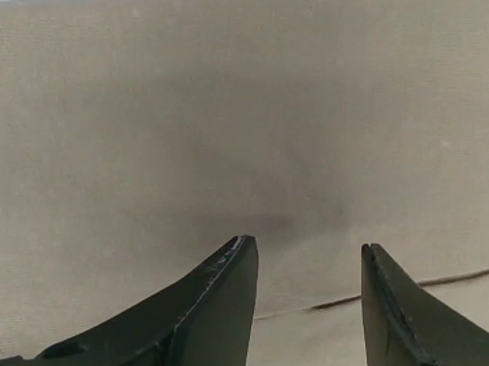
the tan cloth at <480, 107> offset from gripper (L/R) ... right: 5.2 cm
fingertip plane to the tan cloth at <480, 107> ... 4.3 cm
